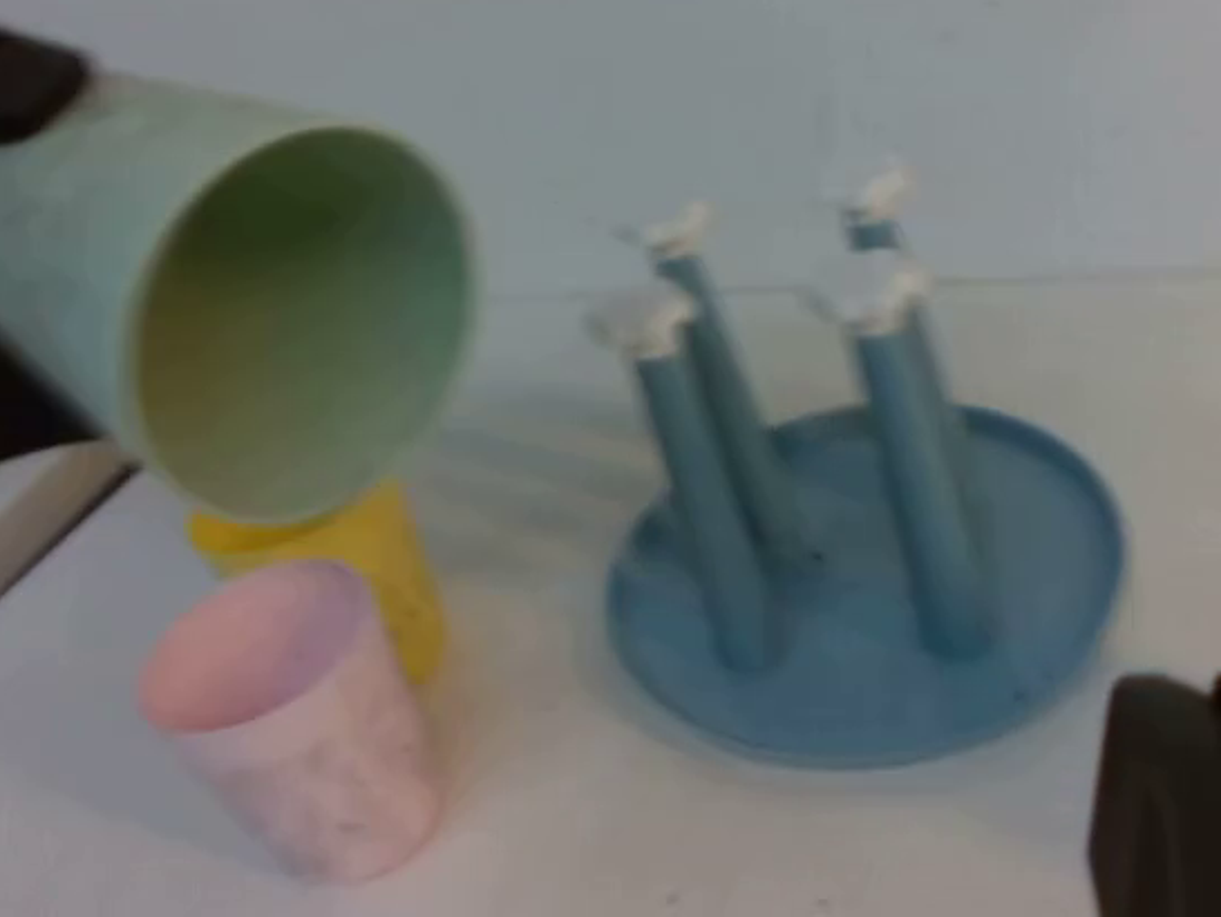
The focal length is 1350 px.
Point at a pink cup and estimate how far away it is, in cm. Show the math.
Location: (341, 772)
Edge pixels: (208, 598), (426, 837)
Span in the image = √((426 - 208)² + (837 - 598)²) = 323 px
True span ≈ 10.2 cm
Distance from the camera = focal length · true span / span in the image = 1350 · 10.2 / 323 = 42.6 cm
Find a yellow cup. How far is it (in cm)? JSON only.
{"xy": [370, 535], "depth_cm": 46.8}
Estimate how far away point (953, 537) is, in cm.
42.4
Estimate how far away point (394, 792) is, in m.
0.41
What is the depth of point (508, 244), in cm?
74.2
